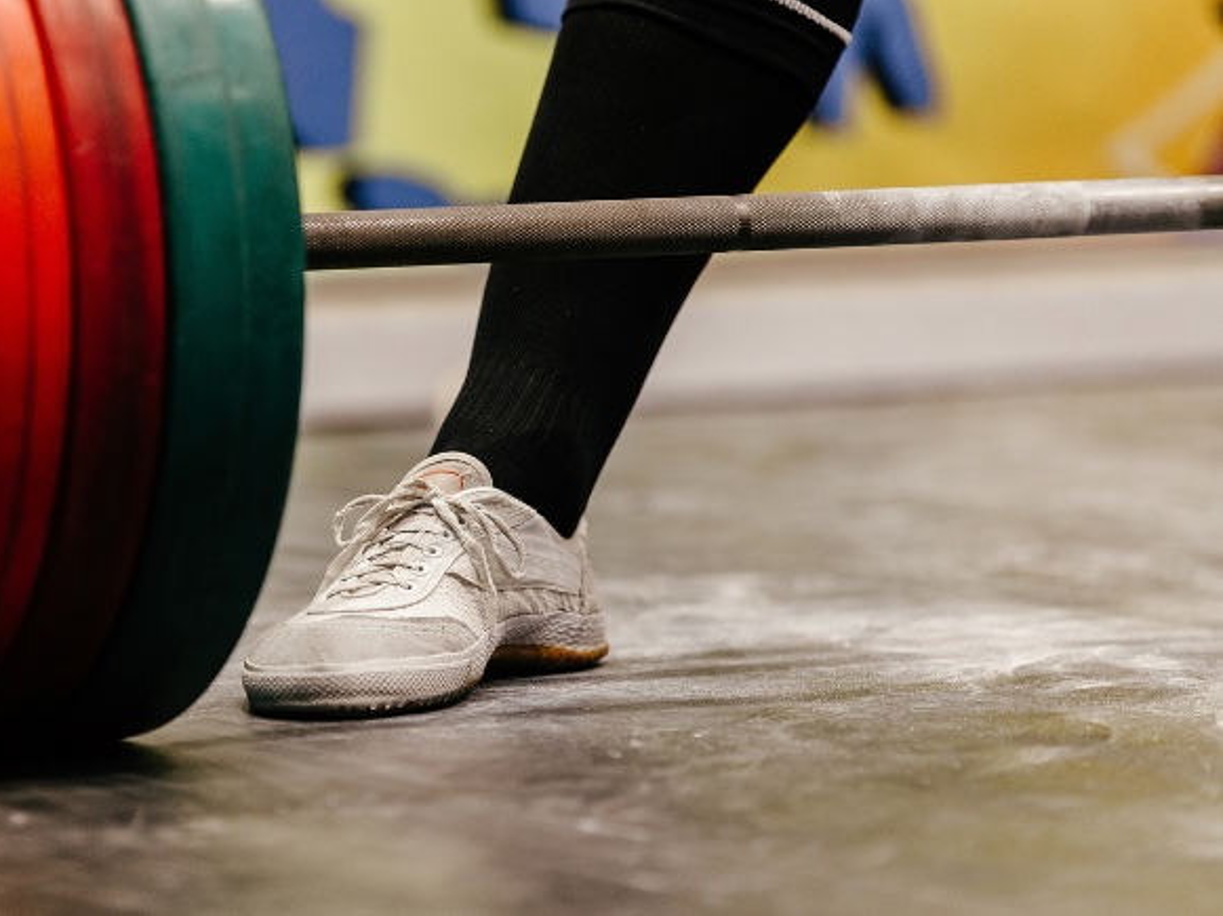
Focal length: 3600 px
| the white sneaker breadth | 0.4 feet |
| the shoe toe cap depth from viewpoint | 6.1 feet |
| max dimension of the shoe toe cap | 0.4 feet |
